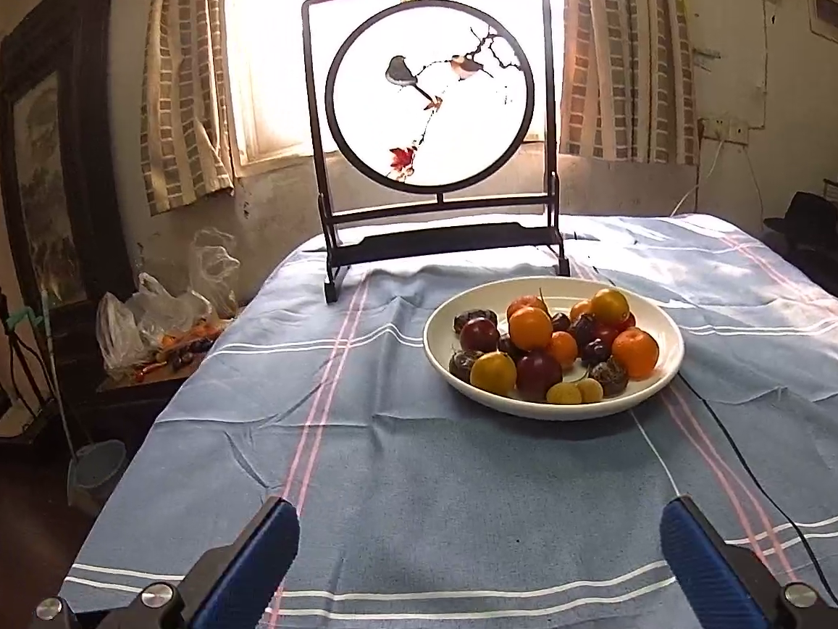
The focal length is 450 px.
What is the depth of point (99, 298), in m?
1.074
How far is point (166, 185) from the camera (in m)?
0.929
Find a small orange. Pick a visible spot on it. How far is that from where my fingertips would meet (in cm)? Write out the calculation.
Where the fingertips would meet: at (478, 494), depth: about 13.1 cm
Small orange: at (634, 345), depth: about 38.6 cm
Forward = object depth - fingertip depth = 38.6 - 13.1 = 25.5 cm
Right of the fingertips: about 14.1 cm
Down from the fingertips: about -6.5 cm
Distance = sqrt(forward^2 + right^2 + down^2) = sqrt(25.5^2 + 14.1^2 + (-6.5)^2) = 29.9 cm
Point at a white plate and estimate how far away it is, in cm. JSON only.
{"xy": [562, 293], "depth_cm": 52.4}
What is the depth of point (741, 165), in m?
1.210
